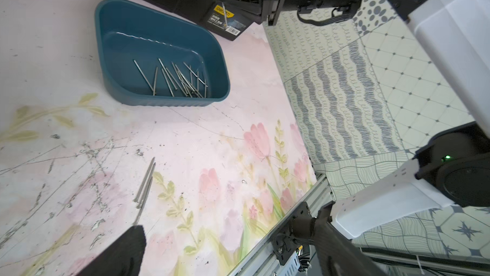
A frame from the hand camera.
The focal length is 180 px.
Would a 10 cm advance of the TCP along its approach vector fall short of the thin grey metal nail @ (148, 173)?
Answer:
Yes
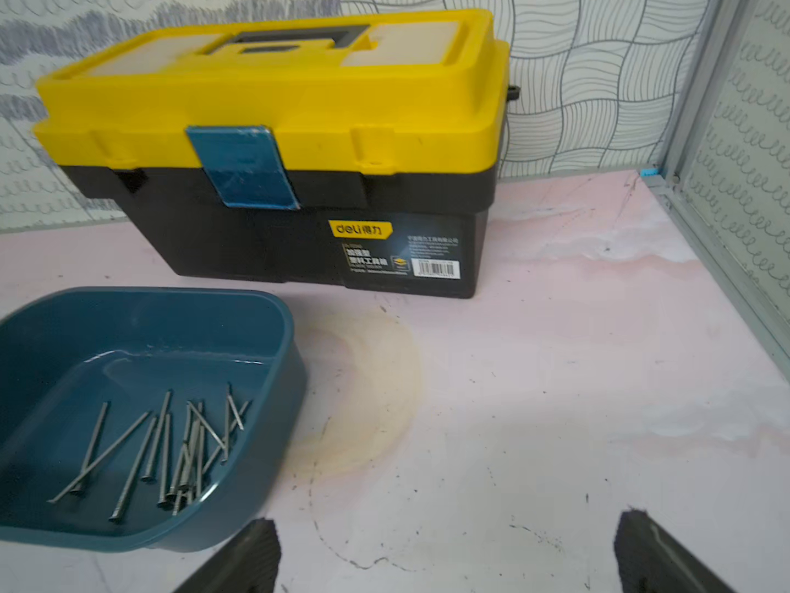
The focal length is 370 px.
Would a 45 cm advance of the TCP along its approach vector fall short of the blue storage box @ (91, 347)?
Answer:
No
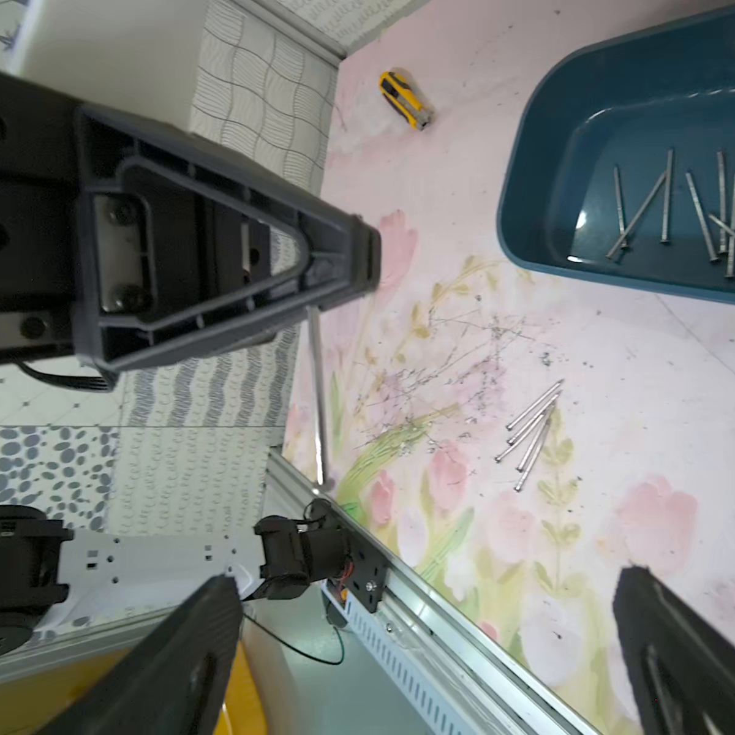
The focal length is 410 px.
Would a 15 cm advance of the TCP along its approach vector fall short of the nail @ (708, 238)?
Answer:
Yes
